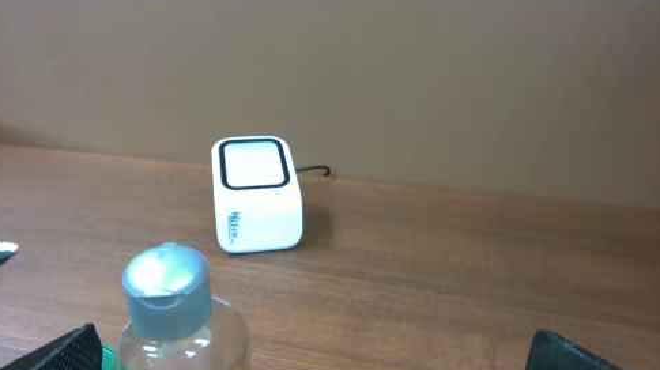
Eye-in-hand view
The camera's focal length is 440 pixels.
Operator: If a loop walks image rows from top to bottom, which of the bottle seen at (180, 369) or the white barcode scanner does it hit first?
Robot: the white barcode scanner
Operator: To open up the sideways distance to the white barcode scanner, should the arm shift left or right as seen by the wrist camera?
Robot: right
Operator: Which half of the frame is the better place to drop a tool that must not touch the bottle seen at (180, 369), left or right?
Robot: right
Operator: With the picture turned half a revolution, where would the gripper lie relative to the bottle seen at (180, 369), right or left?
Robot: left
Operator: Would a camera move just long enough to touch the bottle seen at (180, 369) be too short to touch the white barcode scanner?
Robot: yes
